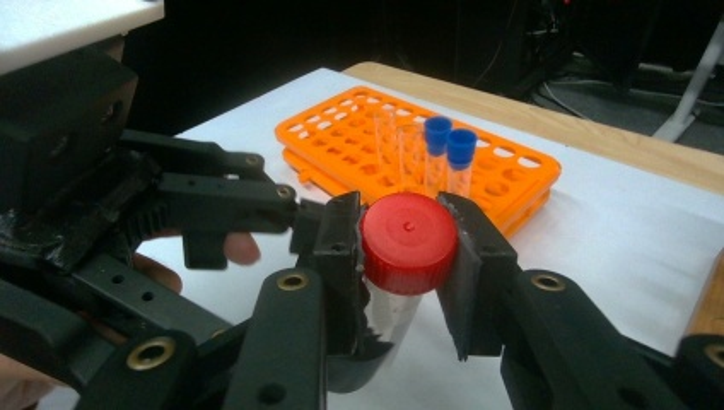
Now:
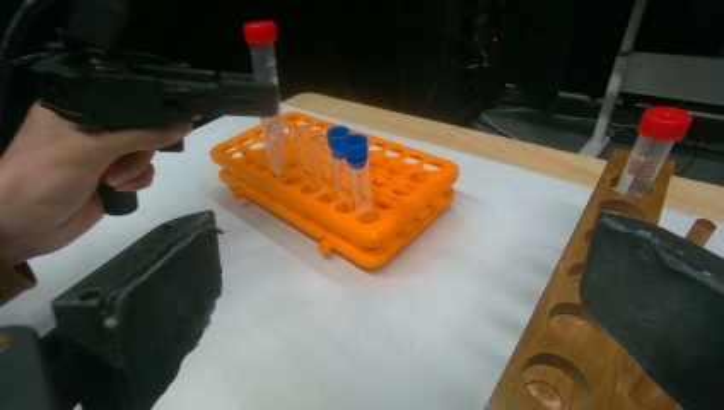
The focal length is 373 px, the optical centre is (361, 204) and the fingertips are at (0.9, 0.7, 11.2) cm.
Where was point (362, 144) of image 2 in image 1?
[471, 143]
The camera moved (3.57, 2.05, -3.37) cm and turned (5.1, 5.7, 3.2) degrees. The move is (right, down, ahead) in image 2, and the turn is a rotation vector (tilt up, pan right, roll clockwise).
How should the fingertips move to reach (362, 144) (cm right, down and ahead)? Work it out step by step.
In image 1: (471, 143)
Lens distortion: small
With the camera's turn undone = (471, 143) rotated by (-5.1, -5.7, -3.2) degrees = (428, 173)
Parallax in x = 428 - 362 = 66 px
Pixels from centre = 428 - 361 = 67 px
Depth = (focal length * move right - pixels from centre * move ahead) / parallax = (373 * 3.57 - 67 * (-3.37)) / 66 = (1331.61 - (-225.79)) / 66 = 1557.4 / 66 = 23.6 cm
Right of the camera = (x - centre x) * depth / focal length = (362 - 361) * 23.6 / 373 = 0.1 cm
Down from the camera = (y - centre y) * depth / focal length = (144 - 204) * 23.6 / 373 = -3.8 cm
From the fingertips = (right, down, depth) - fingertips = (0.1, -3.8, 23.6) - (0.9, 0.7, 11.2) = (-0.8, -4.5, 12.4) cm
Is that point where the fingertips would close? no
